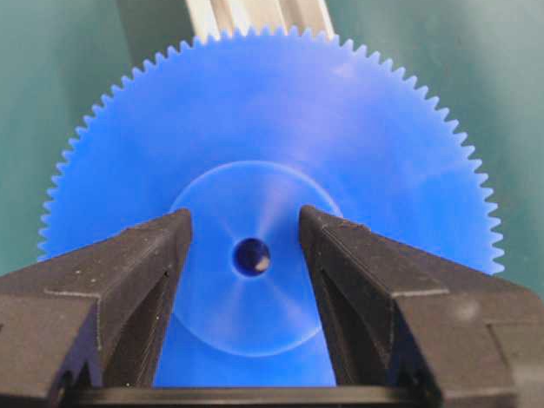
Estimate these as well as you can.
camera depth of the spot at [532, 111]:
230 millimeters
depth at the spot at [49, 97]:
279 millimeters
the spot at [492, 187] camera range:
231 millimeters
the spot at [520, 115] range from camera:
230 millimeters
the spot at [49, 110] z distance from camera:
279 millimeters
